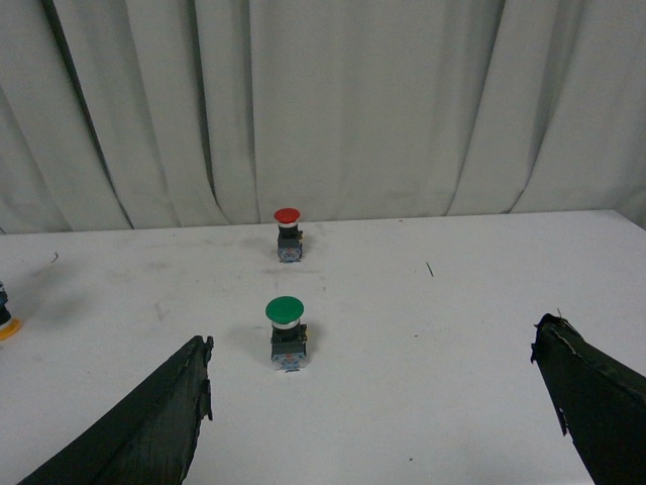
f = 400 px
the green-capped button seen at column 284, row 310 sideways correction: Left: 4.9 cm.
the green-capped button seen at column 284, row 310 offset from the gripper tips along pointing direction: 24.0 cm.
